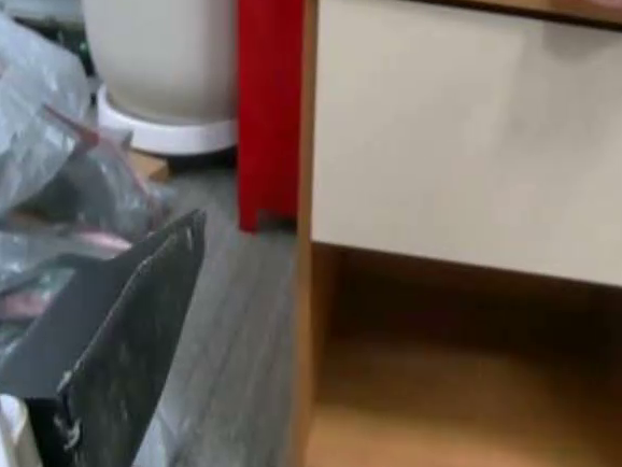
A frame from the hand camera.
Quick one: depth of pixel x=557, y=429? 58.8 centimetres.
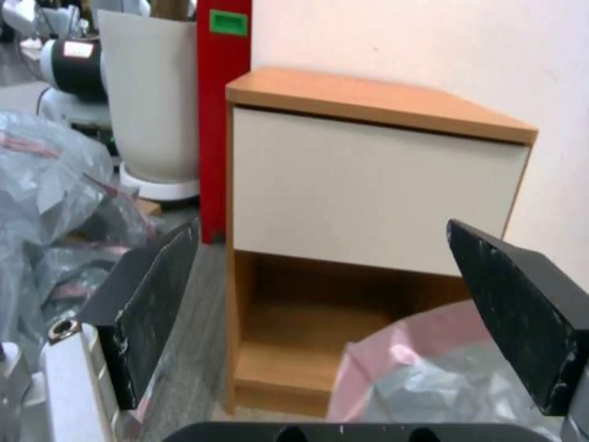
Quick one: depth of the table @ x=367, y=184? 38.0 centimetres.
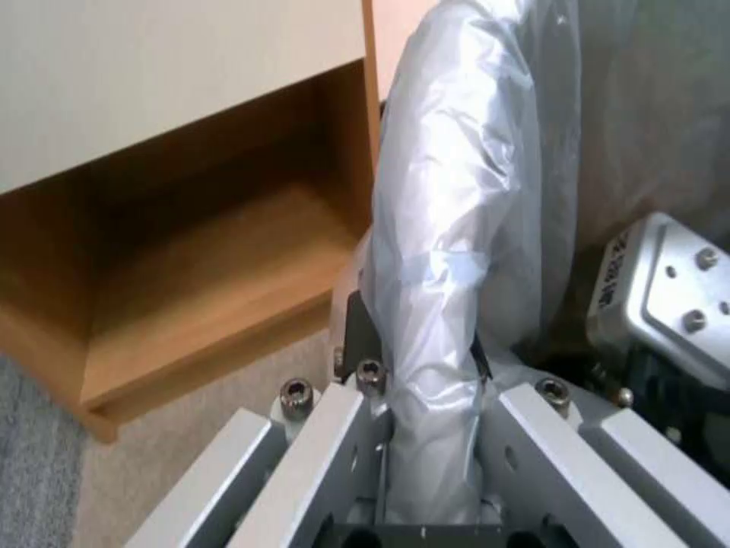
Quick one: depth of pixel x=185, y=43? 26.0 centimetres.
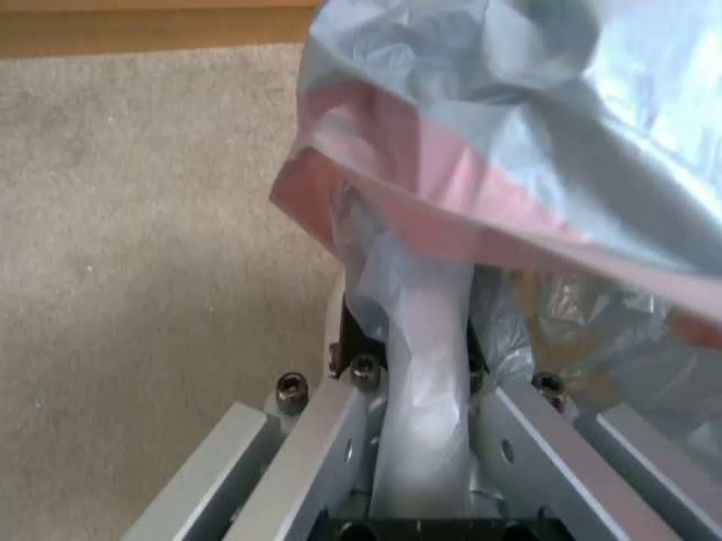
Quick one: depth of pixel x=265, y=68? 44.9 centimetres.
